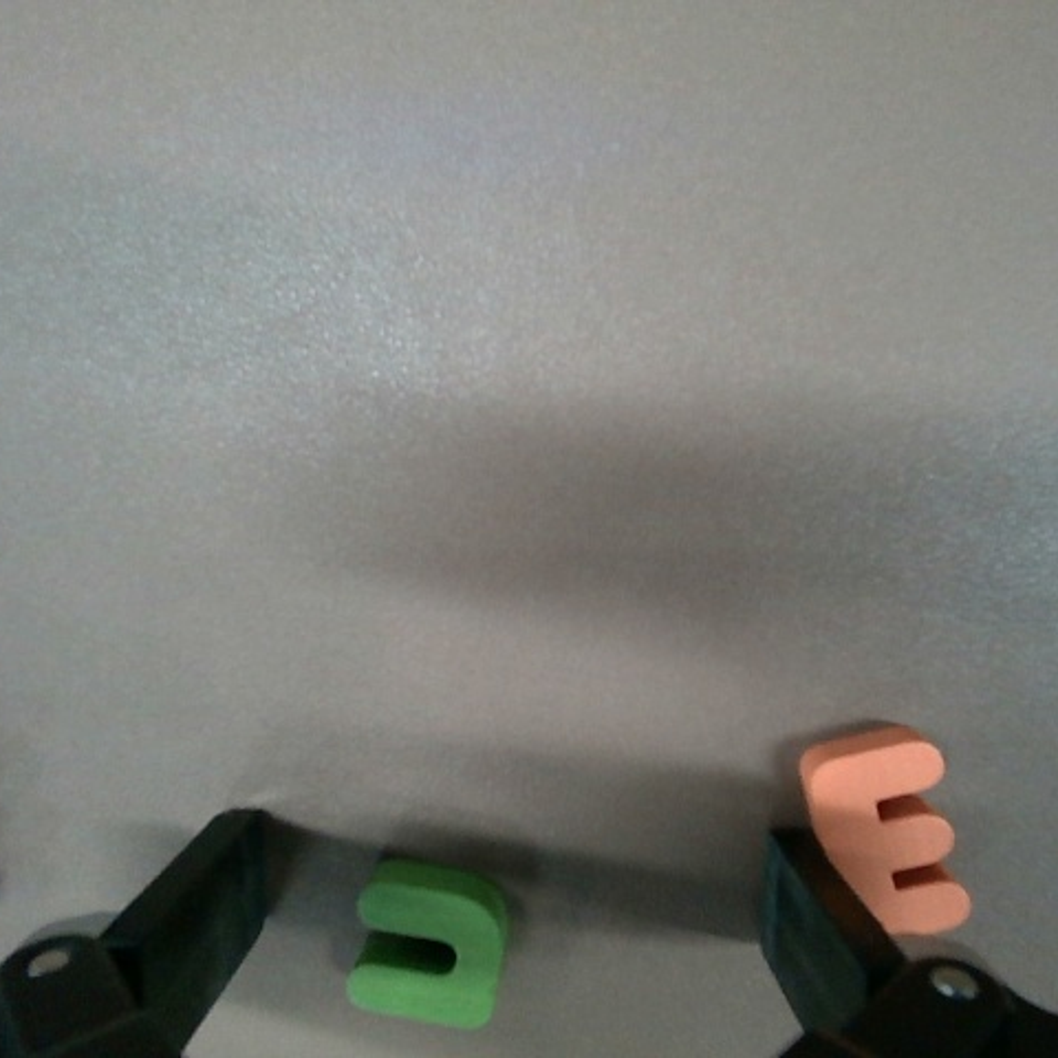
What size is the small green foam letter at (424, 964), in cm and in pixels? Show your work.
Real size ≈ 2.4 cm
Opposite edges: (416, 1018), (441, 868)
Apparent size = √((441 − 416)² + (1018 − 868)²) = 152 px
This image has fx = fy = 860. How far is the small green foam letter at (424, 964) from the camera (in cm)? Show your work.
Distance = focal length × real size / apparent size = 860 × 2.4 / 152 = 13.6 cm
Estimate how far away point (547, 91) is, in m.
0.125
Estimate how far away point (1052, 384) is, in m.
0.128
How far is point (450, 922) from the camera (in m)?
0.135
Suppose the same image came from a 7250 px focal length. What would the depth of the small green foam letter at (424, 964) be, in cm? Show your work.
Distance = focal length × real size / apparent size = 7250 × 2.4 / 152 = 114.5 cm
